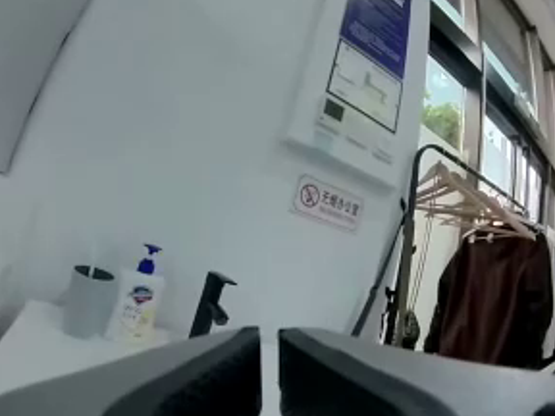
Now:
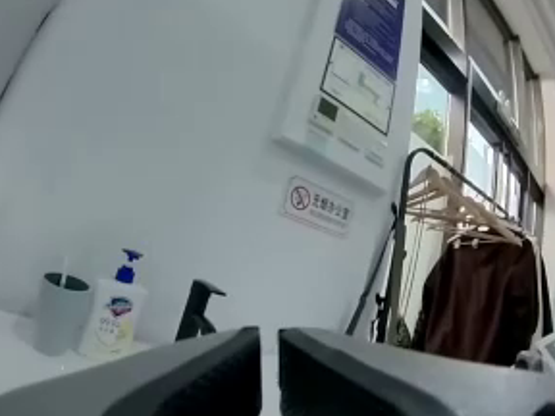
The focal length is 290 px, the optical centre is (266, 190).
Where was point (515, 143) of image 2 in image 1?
[534, 136]
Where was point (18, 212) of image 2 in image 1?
[49, 213]
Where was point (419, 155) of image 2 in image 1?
[428, 151]
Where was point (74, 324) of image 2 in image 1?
[101, 311]
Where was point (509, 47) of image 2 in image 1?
[526, 37]
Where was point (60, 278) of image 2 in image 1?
[88, 269]
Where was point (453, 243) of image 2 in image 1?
[469, 238]
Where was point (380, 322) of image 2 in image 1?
[390, 316]
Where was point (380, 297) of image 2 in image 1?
[390, 291]
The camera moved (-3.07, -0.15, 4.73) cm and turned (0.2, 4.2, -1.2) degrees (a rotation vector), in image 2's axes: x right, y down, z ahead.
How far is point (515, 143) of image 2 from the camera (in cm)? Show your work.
Match in image 1: (534, 136)
Lens distortion: too large to triangulate
Depth ≈ 238.5 cm
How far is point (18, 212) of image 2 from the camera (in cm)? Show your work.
Match in image 1: (49, 213)
Lens distortion: too large to triangulate
Depth ≈ 46.2 cm
